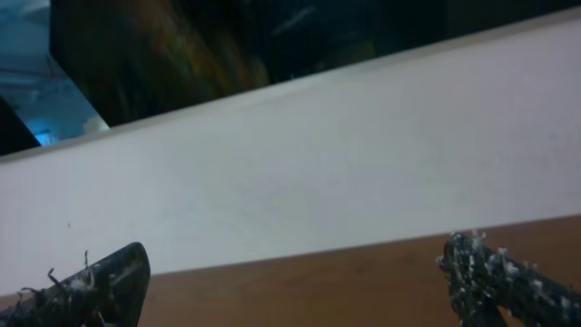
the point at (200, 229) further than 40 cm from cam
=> Yes
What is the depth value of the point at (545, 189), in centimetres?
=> 56.8 cm.
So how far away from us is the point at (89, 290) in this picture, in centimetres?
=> It's about 6.9 cm away.
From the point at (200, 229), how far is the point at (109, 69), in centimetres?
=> The distance is about 59.5 cm.
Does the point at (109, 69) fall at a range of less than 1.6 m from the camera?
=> Yes
